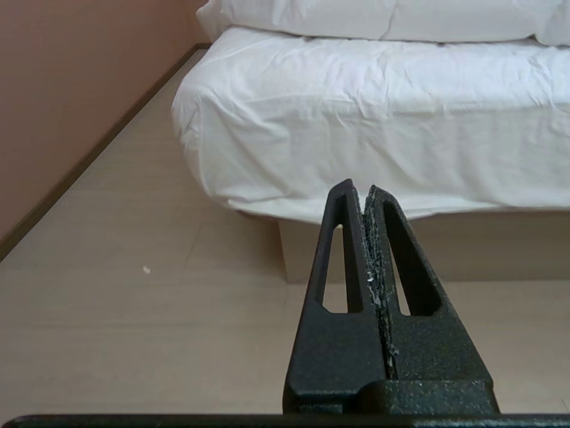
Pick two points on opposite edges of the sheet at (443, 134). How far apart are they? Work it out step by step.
Actual span ≈ 34.5 cm
Edge pixels: (440, 212), (448, 44)
Span in the image = √((448 − 440)² + (212 − 44)²) = 168 px
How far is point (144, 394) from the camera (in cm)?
81.2
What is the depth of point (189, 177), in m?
1.430
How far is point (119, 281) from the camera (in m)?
1.055
